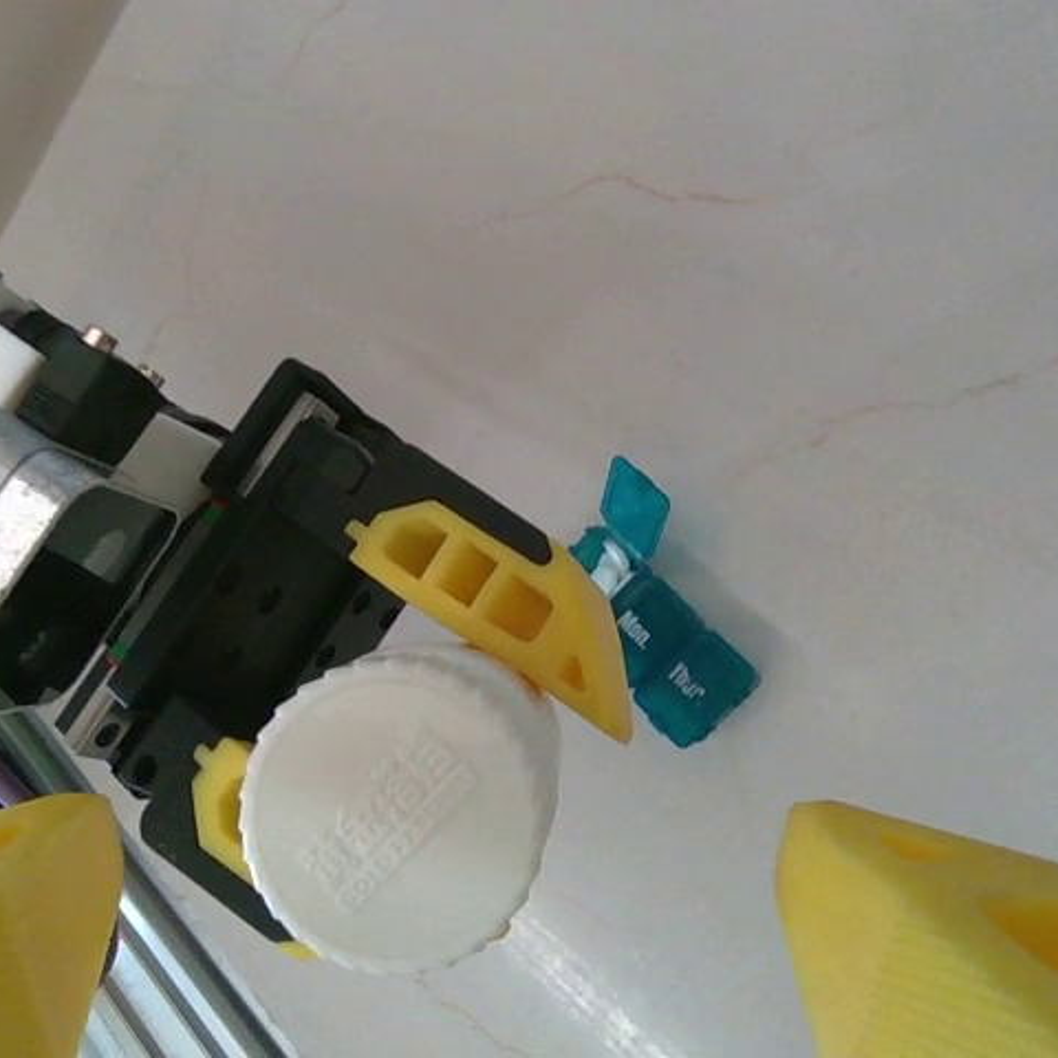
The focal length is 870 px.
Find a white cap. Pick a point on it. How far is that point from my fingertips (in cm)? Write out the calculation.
Where the fingertips would meet: pixel (448, 838), depth: about 9.4 cm
White cap: pixel (400, 799), depth: about 11.1 cm
Ahead = object depth - fingertip depth = 11.1 - 9.4 = 1.7 cm
Right of the fingertips: about -0.6 cm
Down from the fingertips: about 0.1 cm
Total distance = sqrt(ahead^2 + right^2 + down^2) = sqrt(1.7^2 + (-0.6)^2 + 0.1^2) = 1.8 cm
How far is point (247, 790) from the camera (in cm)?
11.6
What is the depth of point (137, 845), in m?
0.458
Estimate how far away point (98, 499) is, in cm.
12.7
